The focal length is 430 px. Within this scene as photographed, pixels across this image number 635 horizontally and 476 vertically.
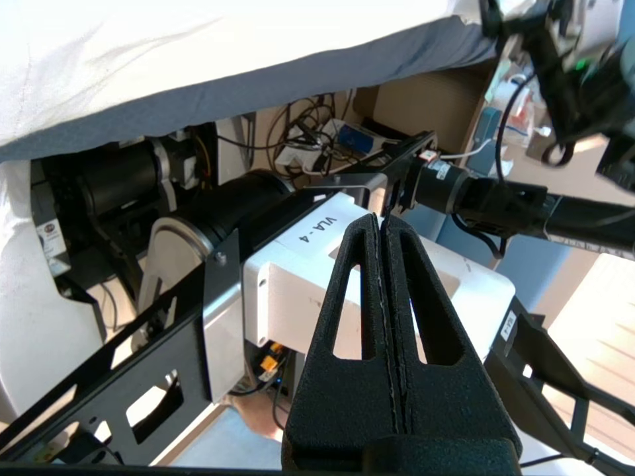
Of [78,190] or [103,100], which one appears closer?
[103,100]

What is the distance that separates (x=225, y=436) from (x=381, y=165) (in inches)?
53.10

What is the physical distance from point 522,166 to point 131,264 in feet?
4.610

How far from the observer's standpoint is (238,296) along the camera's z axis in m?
0.425

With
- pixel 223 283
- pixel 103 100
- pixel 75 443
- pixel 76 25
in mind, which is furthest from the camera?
pixel 223 283

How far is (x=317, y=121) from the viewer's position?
4.957ft

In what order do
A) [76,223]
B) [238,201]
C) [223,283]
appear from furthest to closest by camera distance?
[76,223], [238,201], [223,283]

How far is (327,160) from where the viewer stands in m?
1.582

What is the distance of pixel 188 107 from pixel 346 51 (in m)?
0.163

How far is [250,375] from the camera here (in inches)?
21.25

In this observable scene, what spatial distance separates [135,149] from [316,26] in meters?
0.527

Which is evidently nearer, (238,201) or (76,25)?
(76,25)

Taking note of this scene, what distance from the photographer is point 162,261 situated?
1.885ft

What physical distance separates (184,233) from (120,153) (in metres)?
0.282

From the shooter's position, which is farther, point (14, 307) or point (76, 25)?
point (14, 307)

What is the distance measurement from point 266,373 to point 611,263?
5.135ft

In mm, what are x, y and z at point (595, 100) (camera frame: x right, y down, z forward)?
(246, -122, 371)

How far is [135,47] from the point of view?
6.26 inches

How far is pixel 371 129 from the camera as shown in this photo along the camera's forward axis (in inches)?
65.70

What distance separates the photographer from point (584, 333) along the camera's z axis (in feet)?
5.773

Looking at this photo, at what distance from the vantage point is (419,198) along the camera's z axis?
739 millimetres

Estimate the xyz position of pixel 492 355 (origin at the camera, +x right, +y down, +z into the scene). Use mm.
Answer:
(161, 108, 390)

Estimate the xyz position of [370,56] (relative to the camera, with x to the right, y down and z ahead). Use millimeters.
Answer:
(53, -181, 432)
